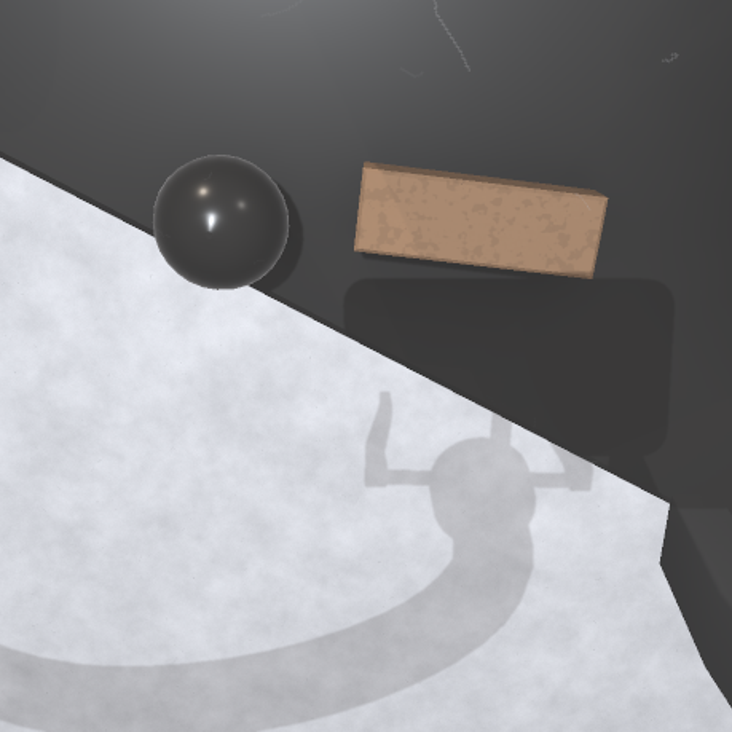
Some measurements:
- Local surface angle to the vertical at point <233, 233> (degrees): 70
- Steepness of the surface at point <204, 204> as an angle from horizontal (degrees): 24
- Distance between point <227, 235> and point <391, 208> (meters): 0.04
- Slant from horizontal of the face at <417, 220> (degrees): 0
